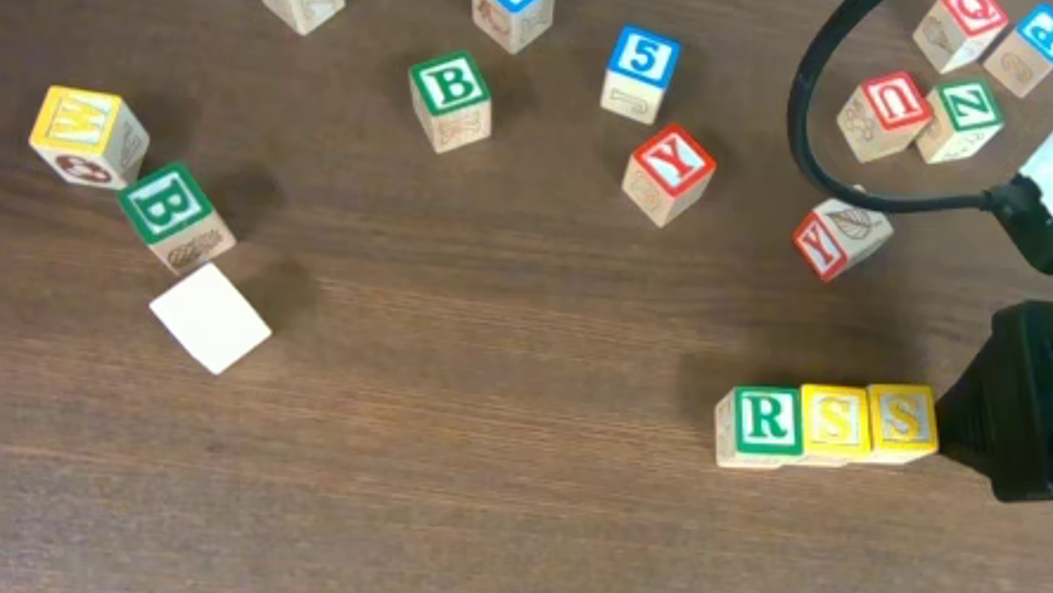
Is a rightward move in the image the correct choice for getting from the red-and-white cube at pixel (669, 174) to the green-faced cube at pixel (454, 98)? No.
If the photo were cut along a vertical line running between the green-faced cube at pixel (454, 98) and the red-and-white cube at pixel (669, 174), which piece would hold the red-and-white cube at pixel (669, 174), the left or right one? Right.
